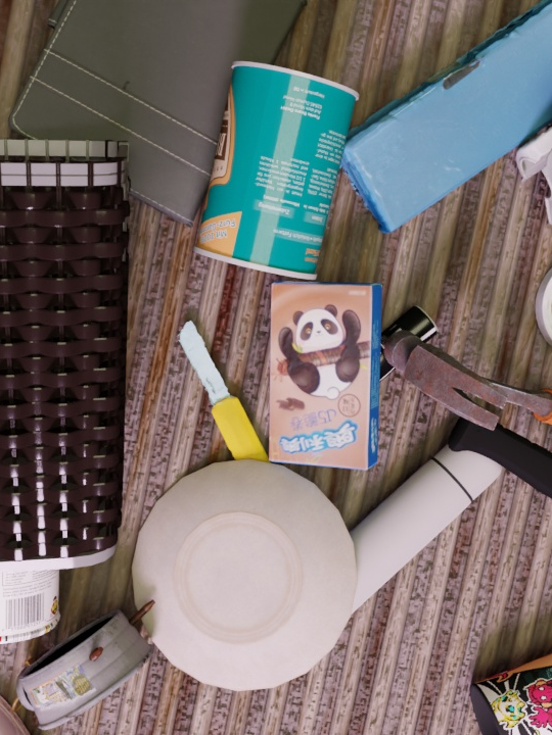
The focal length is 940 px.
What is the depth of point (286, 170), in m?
0.68
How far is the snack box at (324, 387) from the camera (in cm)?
77.3
